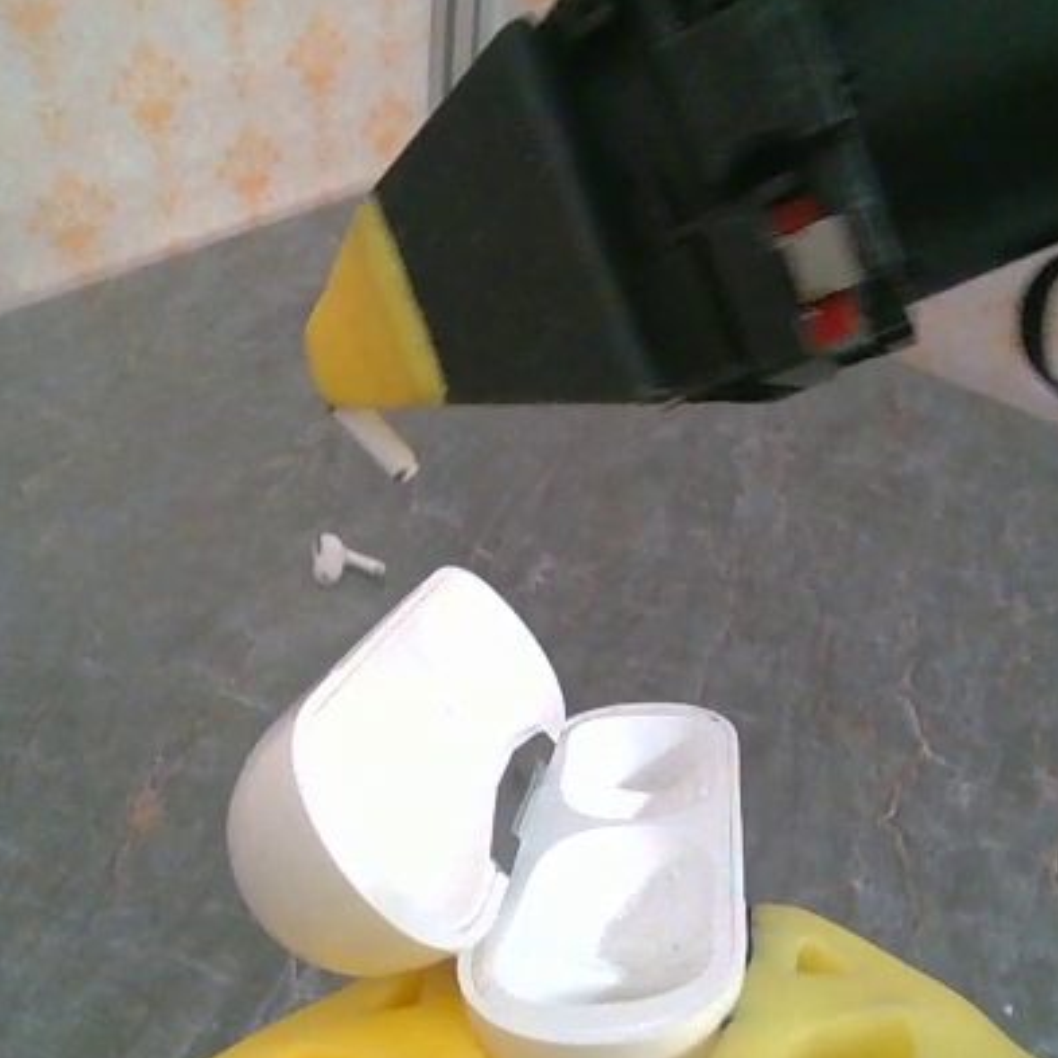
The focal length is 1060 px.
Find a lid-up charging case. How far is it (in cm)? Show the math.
Pixel: (609, 940)
Edge pixels: (291, 711), (742, 969)
Apparent size = sqrt((742 - 291)**2 + (969 - 711)**2) = 520 px
Real size ~ 3.7 cm
Distance = focal length * real size / apparent size = 1060 * 3.7 / 520 = 7.5 cm
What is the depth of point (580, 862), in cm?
8.7
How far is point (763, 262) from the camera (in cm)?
14.0
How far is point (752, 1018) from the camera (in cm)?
7.1
